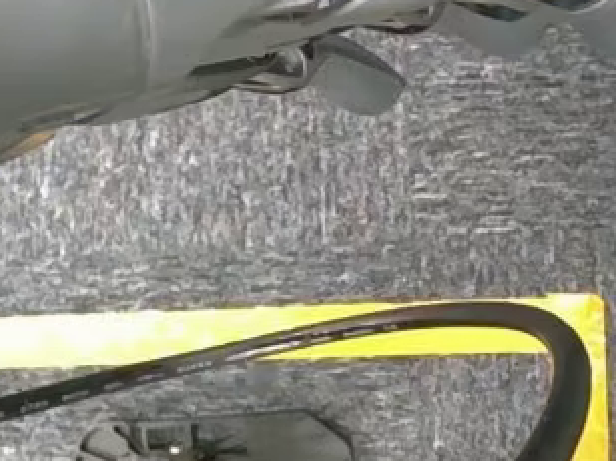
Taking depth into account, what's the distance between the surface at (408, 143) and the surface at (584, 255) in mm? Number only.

156

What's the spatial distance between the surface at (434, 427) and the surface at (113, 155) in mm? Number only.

329

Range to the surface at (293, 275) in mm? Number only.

672

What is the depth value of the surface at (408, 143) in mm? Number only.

654

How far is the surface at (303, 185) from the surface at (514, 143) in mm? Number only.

162

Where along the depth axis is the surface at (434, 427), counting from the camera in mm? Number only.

646

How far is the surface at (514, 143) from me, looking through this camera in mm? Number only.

635

